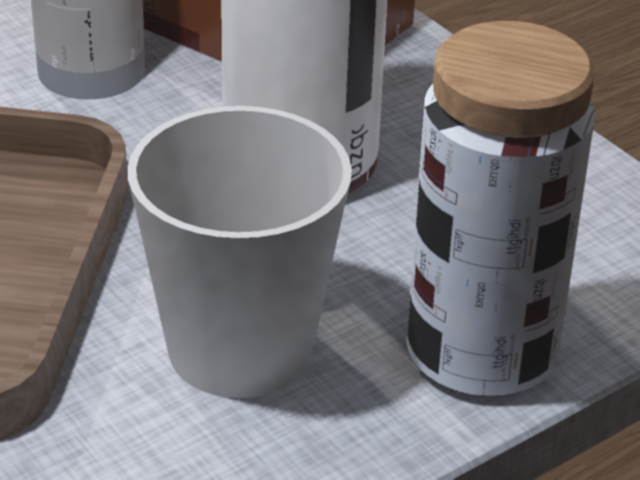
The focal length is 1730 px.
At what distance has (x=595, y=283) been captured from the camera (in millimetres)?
721

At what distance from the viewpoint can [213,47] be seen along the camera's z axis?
2.770 feet

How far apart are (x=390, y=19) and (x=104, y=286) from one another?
229 millimetres

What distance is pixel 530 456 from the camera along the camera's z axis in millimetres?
659

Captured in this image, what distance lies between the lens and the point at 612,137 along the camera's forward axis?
90.18 inches

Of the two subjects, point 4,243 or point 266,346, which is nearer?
point 266,346

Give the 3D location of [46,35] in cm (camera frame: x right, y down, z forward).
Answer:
(-12.7, -9.5, 80.3)

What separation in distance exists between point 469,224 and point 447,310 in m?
0.043

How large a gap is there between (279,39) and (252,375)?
0.463 feet

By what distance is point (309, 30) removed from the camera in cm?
69.6

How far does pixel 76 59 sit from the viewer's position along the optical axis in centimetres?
80.4

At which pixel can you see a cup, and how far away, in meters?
(239, 281), 0.613 meters

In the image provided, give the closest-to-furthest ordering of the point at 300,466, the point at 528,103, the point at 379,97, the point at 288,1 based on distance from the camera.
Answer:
the point at 528,103, the point at 300,466, the point at 288,1, the point at 379,97

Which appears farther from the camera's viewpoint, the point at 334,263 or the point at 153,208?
the point at 334,263

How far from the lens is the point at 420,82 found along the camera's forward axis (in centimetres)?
83.7

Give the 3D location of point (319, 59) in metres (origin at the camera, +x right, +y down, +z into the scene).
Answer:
(0.000, -0.074, 0.705)

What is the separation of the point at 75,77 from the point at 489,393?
0.272 m

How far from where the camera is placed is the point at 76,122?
0.763 m
